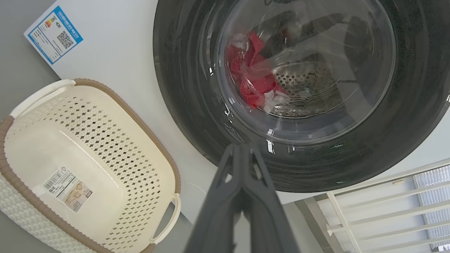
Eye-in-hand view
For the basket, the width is 27.9 cm.
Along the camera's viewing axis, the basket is 44.6 cm out.
